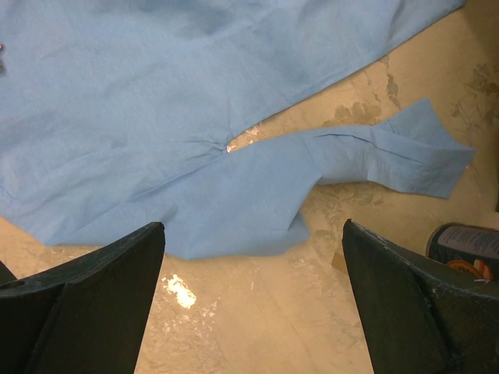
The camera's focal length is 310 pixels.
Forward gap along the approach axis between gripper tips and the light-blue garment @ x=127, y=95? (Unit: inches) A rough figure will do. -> 7
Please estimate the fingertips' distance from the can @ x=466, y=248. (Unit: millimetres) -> 286
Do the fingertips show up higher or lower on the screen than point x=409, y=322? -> higher
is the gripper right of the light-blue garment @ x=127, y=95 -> yes
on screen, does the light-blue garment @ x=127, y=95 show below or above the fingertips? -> above
